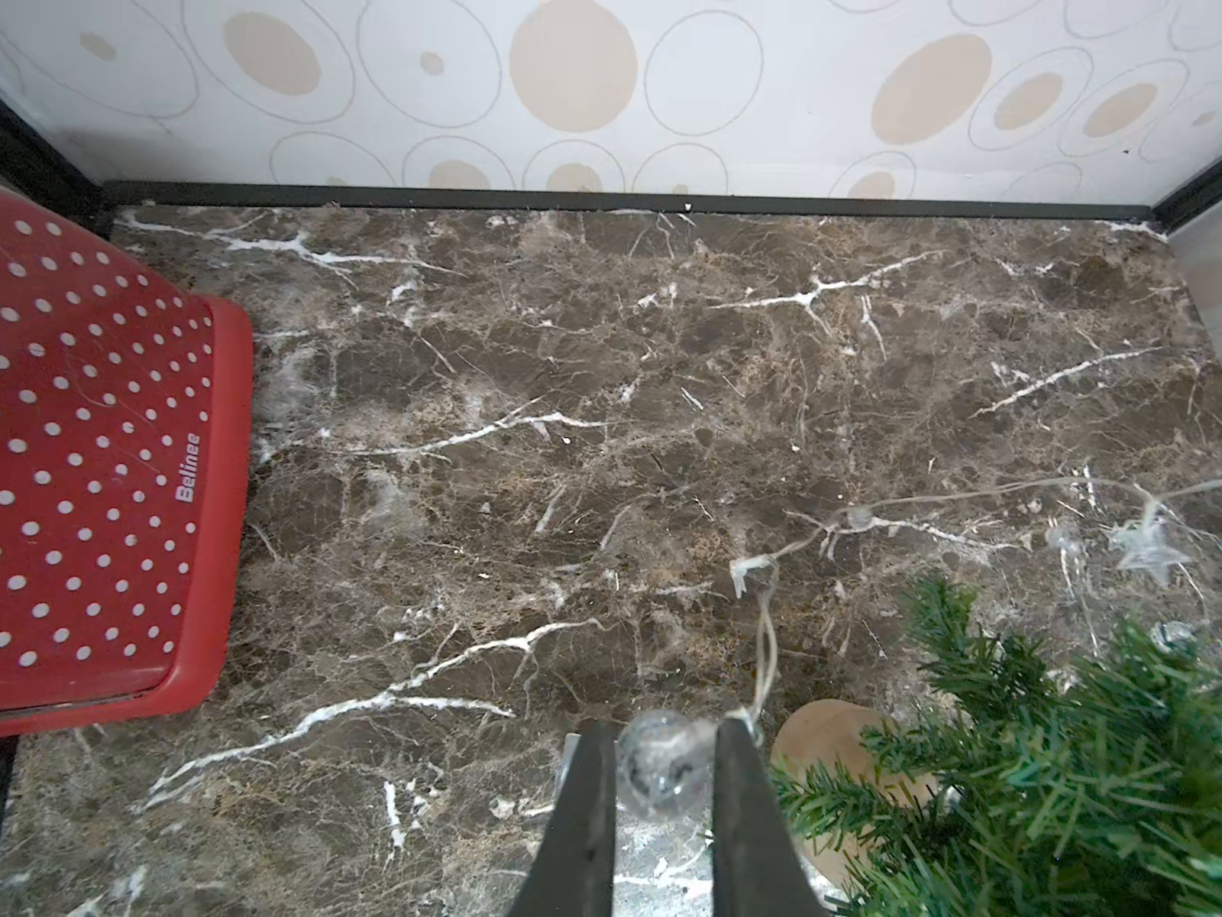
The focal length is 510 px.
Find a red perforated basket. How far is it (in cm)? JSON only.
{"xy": [88, 364], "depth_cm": 28.1}
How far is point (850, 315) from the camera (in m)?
0.520
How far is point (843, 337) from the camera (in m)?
0.511
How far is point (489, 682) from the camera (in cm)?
37.7
